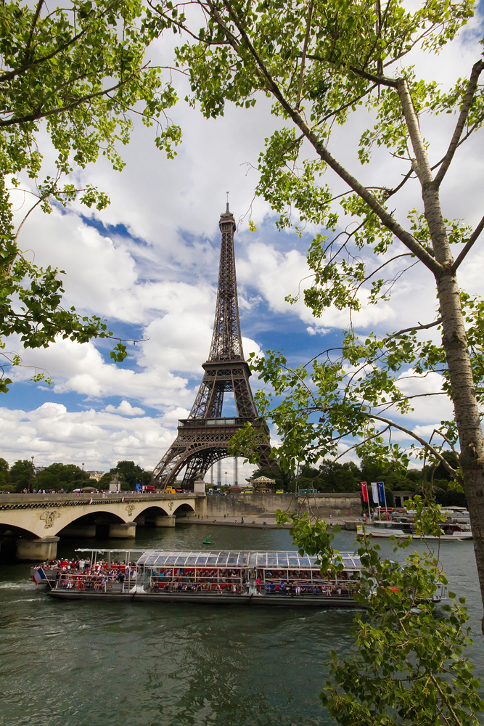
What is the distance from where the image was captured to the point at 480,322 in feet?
14.0

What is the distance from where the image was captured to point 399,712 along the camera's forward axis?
359cm

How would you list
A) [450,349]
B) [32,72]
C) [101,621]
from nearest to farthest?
[450,349] < [32,72] < [101,621]

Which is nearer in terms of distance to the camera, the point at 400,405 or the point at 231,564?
the point at 400,405

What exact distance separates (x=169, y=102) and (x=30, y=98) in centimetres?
225

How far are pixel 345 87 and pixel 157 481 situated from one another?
221ft

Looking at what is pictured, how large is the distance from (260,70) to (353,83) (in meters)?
1.37

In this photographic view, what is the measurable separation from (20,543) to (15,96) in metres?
31.2

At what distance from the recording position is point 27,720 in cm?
1033

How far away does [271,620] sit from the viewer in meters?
18.2

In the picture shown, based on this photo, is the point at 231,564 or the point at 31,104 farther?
the point at 231,564

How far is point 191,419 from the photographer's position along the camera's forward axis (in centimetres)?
7175

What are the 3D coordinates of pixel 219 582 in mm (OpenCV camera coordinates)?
(-1221, 11915, 21797)

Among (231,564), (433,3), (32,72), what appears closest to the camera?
(433,3)

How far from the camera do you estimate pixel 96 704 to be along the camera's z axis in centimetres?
1112

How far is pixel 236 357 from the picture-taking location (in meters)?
79.9

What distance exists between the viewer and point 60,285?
13.4 feet

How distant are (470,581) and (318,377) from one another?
2611cm

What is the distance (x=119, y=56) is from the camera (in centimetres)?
626

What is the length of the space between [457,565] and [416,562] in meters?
30.7

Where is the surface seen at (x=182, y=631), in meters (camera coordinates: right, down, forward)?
(-2.48, 11.18, 16.70)

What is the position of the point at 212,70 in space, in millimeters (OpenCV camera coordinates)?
(-375, -3691, 5062)
